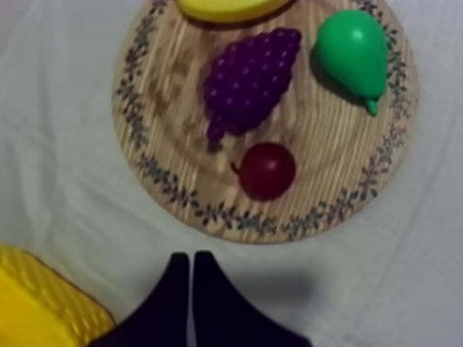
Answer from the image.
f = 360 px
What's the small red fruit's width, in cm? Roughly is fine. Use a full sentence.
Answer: Side to side, the width of the small red fruit is about 6 centimeters.
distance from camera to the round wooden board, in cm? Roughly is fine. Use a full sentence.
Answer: The round wooden board lies at roughly 39 centimeters from the camera.
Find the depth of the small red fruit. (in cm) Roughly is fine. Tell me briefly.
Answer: The depth of the small red fruit is 31 centimeters.
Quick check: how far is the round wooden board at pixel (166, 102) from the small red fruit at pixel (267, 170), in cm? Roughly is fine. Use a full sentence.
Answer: distance from the round wooden board to the small red fruit is roughly 14 centimeters
